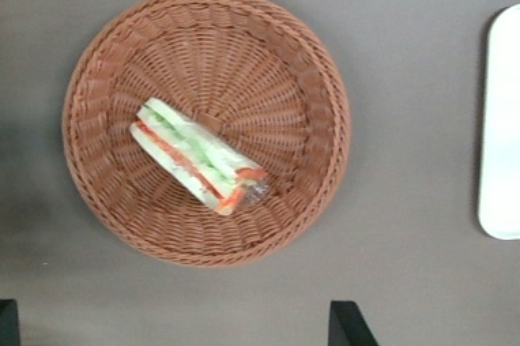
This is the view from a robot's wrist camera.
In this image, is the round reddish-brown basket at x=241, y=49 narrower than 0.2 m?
Nope
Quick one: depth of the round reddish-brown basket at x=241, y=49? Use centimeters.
About 55.6 cm
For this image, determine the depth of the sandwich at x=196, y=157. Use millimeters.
About 506 mm
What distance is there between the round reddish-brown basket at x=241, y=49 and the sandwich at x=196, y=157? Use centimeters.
About 13.0 cm
